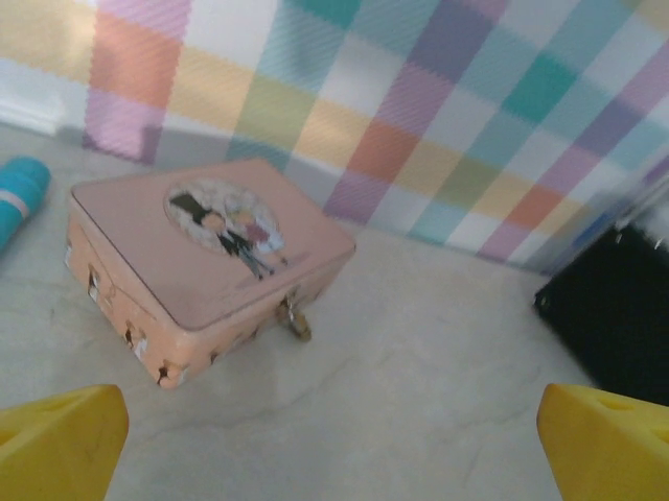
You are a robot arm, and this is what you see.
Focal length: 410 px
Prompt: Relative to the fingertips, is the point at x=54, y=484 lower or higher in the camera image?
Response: lower

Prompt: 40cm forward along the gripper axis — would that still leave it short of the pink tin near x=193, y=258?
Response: no

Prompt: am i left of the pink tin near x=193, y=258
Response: no

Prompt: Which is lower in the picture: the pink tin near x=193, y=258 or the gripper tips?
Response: the gripper tips

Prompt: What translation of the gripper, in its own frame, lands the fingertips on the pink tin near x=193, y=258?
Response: 11.5cm to the left; 8.6cm down; 24.4cm forward

